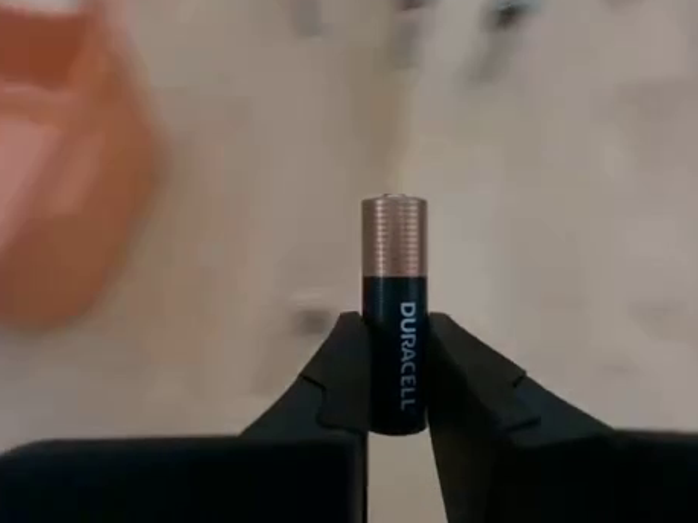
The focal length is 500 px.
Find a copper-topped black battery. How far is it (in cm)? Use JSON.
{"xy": [395, 212], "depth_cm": 9.1}
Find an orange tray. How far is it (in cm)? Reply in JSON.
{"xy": [8, 141], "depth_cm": 24.9}
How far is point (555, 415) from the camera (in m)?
0.065
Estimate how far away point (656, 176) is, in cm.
23.6
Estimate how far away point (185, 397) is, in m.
0.204
